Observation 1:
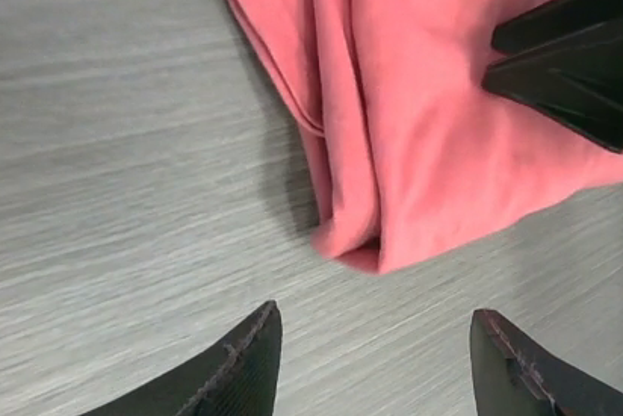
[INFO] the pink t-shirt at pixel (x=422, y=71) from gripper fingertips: 16.3 centimeters.
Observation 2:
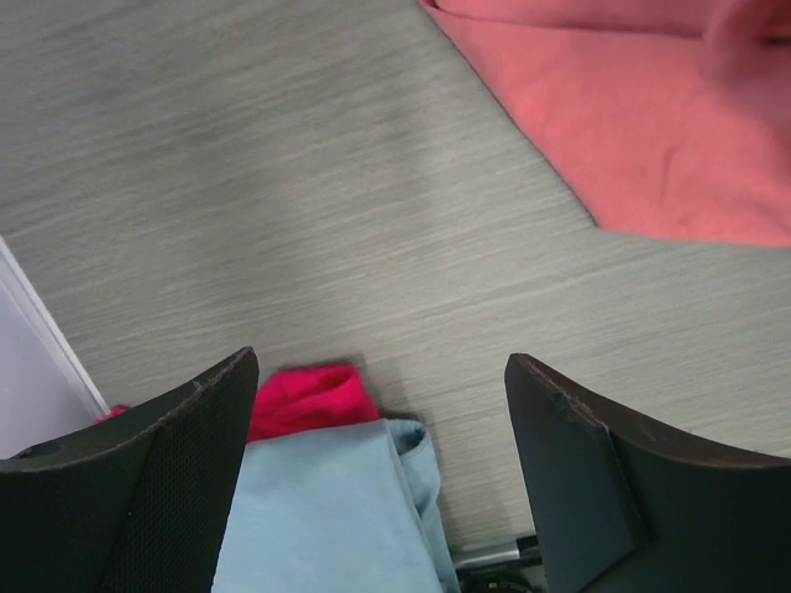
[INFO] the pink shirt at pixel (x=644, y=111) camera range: 28.2 centimeters.
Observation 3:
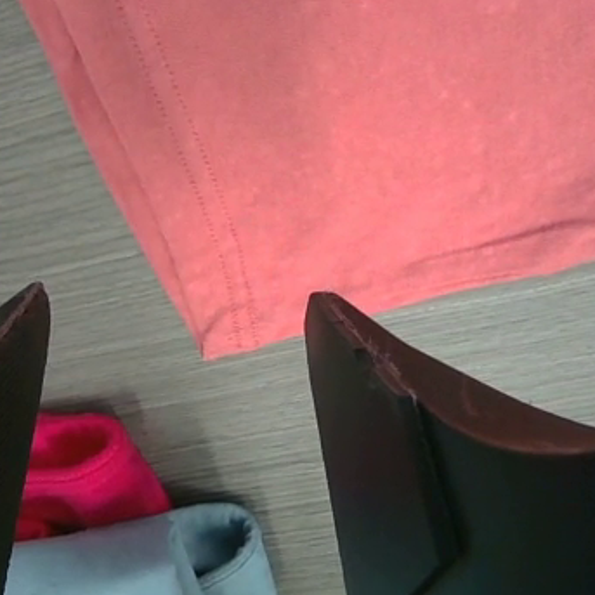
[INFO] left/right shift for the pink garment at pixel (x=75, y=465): Left 4.1 centimeters.
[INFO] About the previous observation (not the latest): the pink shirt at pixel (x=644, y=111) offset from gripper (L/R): Right 15.0 centimeters.
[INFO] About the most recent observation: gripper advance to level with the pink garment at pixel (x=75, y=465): 0.8 centimeters.
